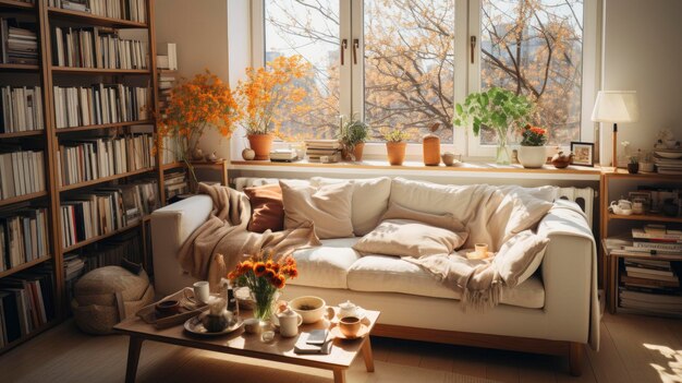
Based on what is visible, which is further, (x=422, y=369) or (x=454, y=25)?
(x=454, y=25)

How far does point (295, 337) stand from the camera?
291 cm

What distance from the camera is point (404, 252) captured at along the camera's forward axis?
3.78 meters

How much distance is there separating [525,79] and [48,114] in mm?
3176

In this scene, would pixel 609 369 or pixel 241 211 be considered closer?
pixel 609 369

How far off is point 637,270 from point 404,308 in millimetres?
1583

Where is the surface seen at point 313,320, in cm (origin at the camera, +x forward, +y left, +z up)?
(303, 13, -59)

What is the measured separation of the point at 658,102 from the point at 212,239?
117 inches

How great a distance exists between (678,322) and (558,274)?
1203 mm

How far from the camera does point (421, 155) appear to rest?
5.00 meters

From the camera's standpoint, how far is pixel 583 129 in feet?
15.2

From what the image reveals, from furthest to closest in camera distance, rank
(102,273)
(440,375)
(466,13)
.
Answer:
(466,13) > (102,273) > (440,375)

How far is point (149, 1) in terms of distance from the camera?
4711 millimetres

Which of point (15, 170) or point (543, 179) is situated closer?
point (15, 170)

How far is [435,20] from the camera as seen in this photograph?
16.0ft

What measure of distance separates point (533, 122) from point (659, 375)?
207 centimetres

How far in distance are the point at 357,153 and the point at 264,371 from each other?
206 cm

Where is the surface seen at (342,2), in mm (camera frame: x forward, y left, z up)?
(5070, -13, 1450)

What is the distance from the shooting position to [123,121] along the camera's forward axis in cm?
456

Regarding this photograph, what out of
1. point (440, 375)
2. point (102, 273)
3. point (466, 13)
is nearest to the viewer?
point (440, 375)

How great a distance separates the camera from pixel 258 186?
15.4 ft

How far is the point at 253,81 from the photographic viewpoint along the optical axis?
201 inches

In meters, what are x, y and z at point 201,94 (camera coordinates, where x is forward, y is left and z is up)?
(4.77, 1.01, 0.70)
